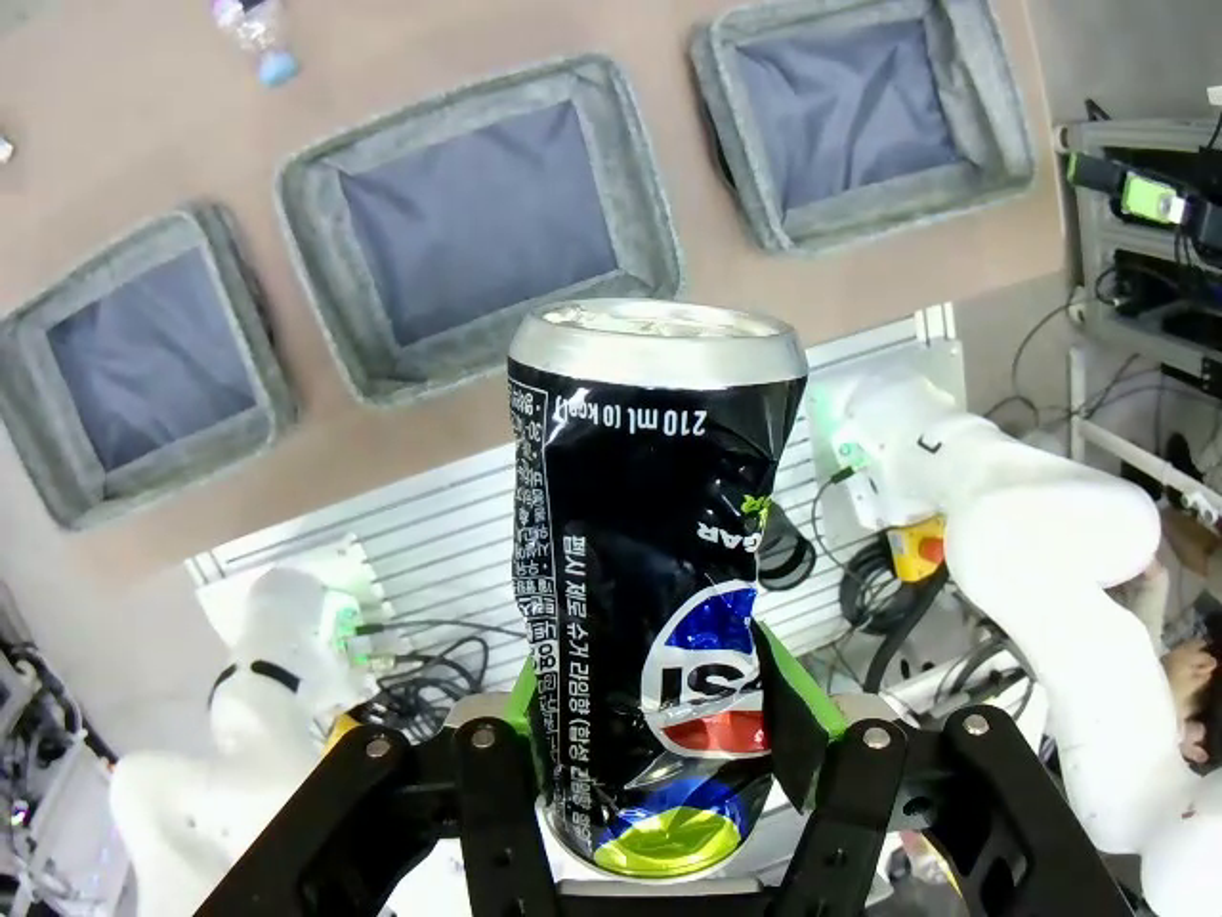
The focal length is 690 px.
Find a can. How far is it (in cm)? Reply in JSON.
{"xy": [652, 409], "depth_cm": 10.3}
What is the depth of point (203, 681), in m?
1.691
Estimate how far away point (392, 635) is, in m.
0.848
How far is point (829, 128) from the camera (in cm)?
57.0
